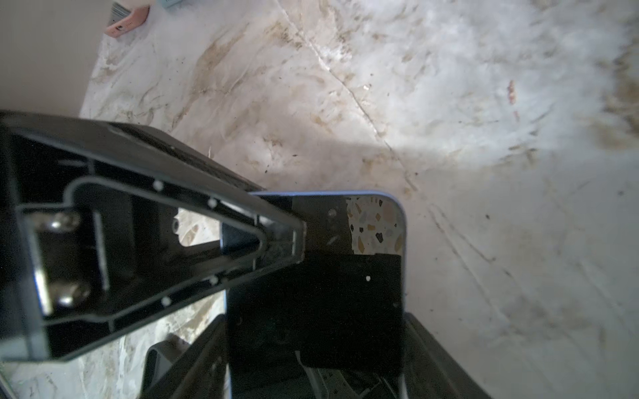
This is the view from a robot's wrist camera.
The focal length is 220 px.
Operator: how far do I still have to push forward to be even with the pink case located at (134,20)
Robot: Roughly 20.6 cm
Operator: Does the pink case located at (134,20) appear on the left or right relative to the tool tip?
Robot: Left
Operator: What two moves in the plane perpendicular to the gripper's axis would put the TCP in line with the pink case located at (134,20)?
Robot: 17.2 cm to the left, 13.4 cm up
